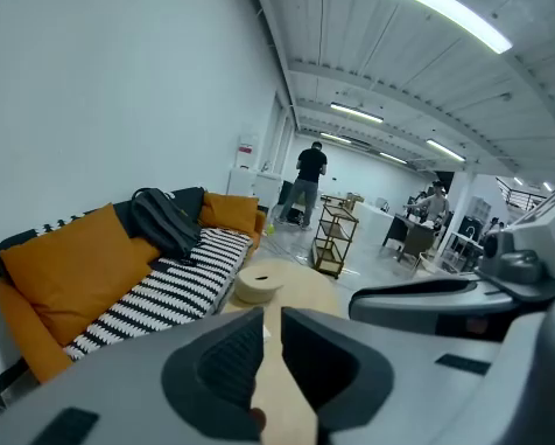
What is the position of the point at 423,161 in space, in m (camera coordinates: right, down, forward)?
(4.814, -1.971, 4.684)

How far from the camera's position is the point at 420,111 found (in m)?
2.481

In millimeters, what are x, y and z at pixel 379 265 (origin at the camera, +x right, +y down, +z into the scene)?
(1686, 713, 2652)

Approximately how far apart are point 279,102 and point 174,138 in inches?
156.54

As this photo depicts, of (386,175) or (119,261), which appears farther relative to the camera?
(386,175)

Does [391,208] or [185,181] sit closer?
[185,181]

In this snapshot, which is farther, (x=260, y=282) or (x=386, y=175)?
(x=386, y=175)

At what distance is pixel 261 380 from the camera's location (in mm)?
399

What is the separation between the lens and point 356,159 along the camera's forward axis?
202.41 inches

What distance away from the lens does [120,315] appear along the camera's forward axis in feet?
1.560

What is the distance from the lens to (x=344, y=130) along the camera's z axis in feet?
16.256

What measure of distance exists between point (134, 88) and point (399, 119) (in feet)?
17.848

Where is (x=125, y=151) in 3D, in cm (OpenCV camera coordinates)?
(-81.9, -38.6, 72.5)

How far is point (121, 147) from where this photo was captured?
2.282ft

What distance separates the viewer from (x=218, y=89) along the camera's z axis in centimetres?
138.0

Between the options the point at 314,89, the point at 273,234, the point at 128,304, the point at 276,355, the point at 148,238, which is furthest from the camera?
the point at 314,89

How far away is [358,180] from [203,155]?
5016 millimetres

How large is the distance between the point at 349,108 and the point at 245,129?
2.813 metres

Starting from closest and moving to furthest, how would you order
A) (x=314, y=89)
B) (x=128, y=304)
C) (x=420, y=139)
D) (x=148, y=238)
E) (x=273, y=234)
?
(x=128, y=304)
(x=148, y=238)
(x=273, y=234)
(x=314, y=89)
(x=420, y=139)

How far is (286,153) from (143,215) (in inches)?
201.38

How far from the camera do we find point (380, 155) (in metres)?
4.928

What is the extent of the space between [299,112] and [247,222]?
491.4 centimetres

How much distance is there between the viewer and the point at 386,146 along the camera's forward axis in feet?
15.834
